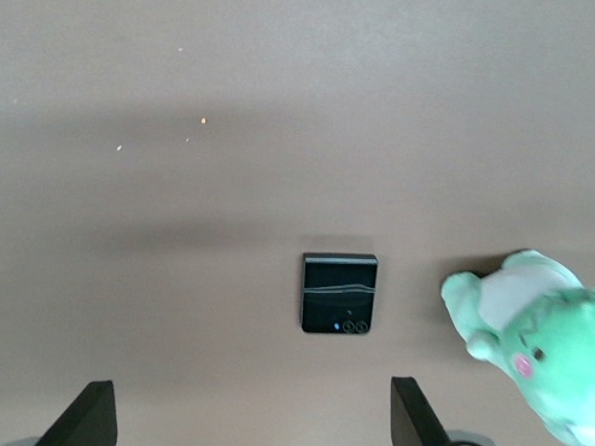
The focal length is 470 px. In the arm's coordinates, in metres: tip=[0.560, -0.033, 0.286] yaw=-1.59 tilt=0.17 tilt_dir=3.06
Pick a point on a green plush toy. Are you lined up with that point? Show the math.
Green plush toy: at (565, 342)
Where the gripper would land: (272, 195)
Offset right in the picture: about 0.195 m
Offset up in the picture: about -0.064 m
Picture right, in the arm's axes = (cos(yaw), sin(yaw)) = (cos(-1.59), sin(-1.59)) = (-0.019, -1.000)
Picture up, in the arm's axes = (-sin(yaw), cos(yaw)) = (1.000, -0.019)
Move = offset right * picture right + offset up * picture up = 0.195 * (-0.019, -1.000) + (-0.064) * (1.000, -0.019) = (-0.068, -0.194) m
New position = tip + move = (0.560, -0.033) + (-0.068, -0.194) = (0.492, -0.227) m
Distance to move = sqrt((-0.068)^2 + (-0.194)^2) = 0.206 m
Lined up (within 0.02 m)? 0.206 >= 0.02, so no
